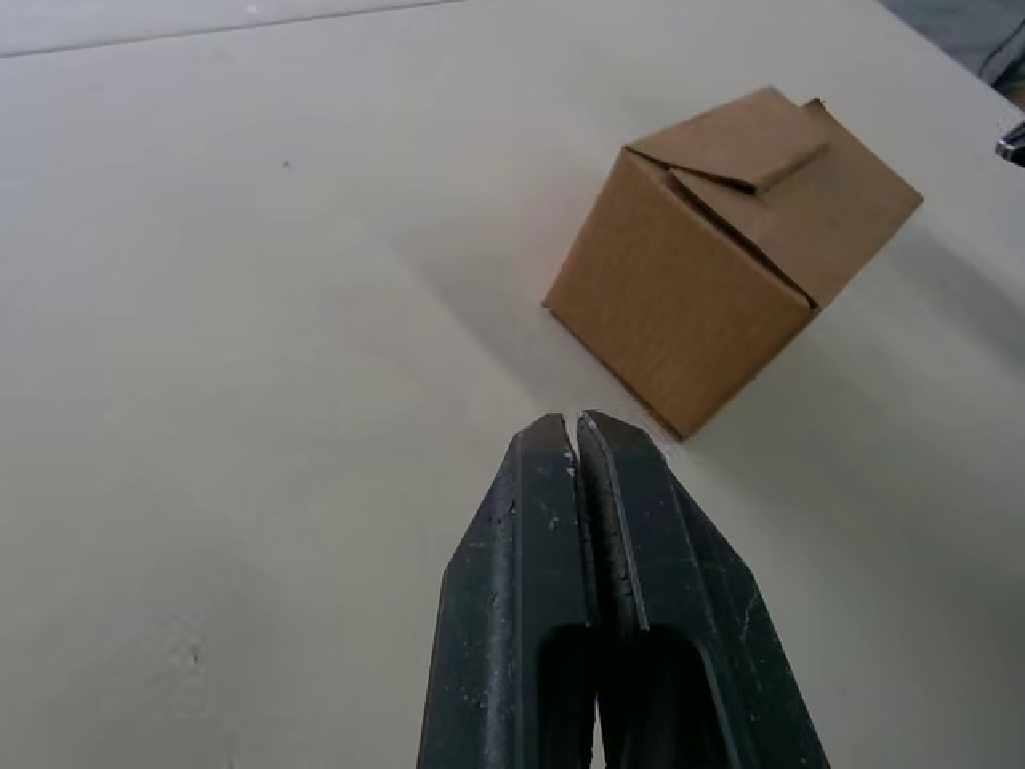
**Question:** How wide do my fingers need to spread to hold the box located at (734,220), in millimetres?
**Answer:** 63 millimetres

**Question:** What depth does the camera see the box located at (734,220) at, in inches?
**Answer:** 6.1 inches

